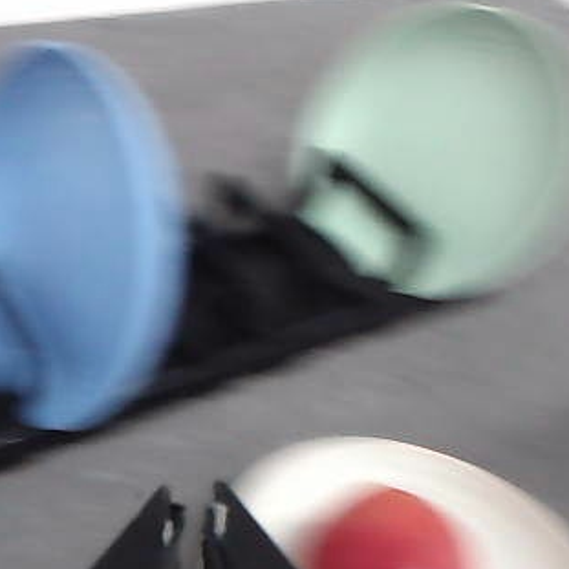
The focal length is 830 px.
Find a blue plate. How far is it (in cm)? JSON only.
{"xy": [61, 203], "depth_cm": 45.7}
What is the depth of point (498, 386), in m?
0.550
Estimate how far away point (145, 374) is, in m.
0.492
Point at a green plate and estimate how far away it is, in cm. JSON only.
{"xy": [454, 112], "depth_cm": 58.5}
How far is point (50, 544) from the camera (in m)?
0.425
